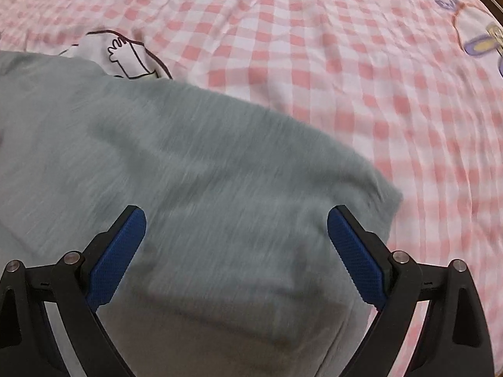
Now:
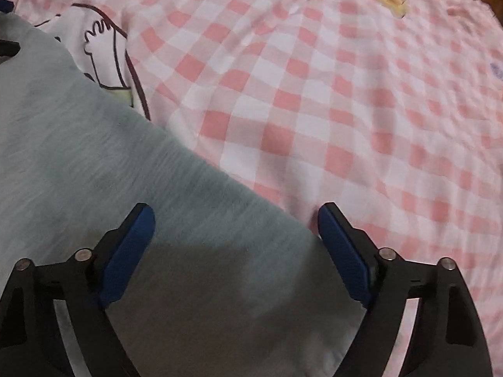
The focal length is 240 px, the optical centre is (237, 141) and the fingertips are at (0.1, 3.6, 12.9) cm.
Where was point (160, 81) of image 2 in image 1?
[175, 61]
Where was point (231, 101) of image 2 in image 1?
[224, 62]
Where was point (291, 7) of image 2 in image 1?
[251, 2]
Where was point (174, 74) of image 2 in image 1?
[182, 58]
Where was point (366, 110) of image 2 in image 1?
[318, 50]
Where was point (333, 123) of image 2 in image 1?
[294, 60]
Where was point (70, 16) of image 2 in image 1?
[88, 41]
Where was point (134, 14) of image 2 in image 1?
[143, 28]
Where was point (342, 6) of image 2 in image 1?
out of view
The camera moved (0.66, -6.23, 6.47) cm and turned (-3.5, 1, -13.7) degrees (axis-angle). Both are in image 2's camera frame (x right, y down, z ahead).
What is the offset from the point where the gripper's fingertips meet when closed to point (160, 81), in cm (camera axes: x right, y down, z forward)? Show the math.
Same point in image 1: (175, 61)
Lens distortion: too large to triangulate
Depth ~ 13.8 cm
Right of the camera ~ -4.7 cm
Down from the camera ~ -3.6 cm
From the fingertips = (right, down, depth) - fingertips = (-4.7, -3.6, 13.8) - (0.1, 3.6, 12.9) = (-4.8, -7.2, 0.9) cm
Would the fingertips close on that exact spot? no
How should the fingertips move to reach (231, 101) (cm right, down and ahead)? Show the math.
Same point in image 1: (224, 62)
Lens distortion: too large to triangulate
Depth ~ 14.3 cm
Right of the camera = (x - centre x) * depth / focal length = (231 - 237) * 14.3 / 240 = -0.4 cm
Down from the camera = (y - centre y) * depth / focal length = (101 - 141) * 14.3 / 240 = -2.4 cm
From the fingertips = (right, down, depth) - fingertips = (-0.4, -2.4, 14.3) - (0.1, 3.6, 12.9) = (-0.5, -6.0, 1.4) cm
Would the fingertips close on that exact spot? no
